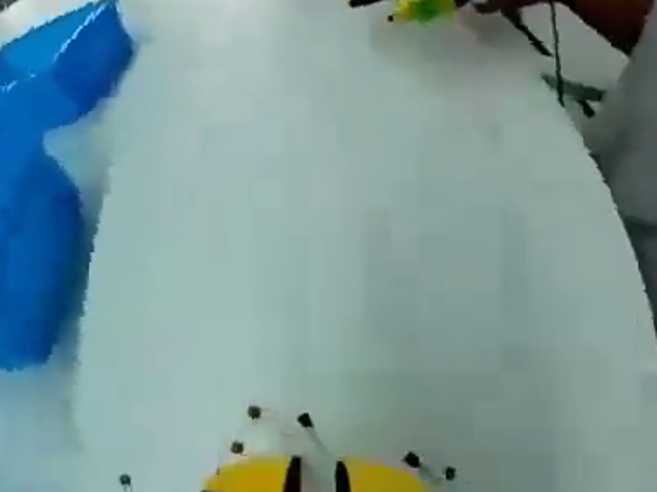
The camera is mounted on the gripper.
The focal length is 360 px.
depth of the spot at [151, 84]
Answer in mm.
219 mm.
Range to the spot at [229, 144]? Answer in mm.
187 mm.
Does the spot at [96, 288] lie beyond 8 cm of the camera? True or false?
True.
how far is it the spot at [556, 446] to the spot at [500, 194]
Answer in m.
0.127 m.
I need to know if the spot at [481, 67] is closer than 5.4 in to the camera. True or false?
False.
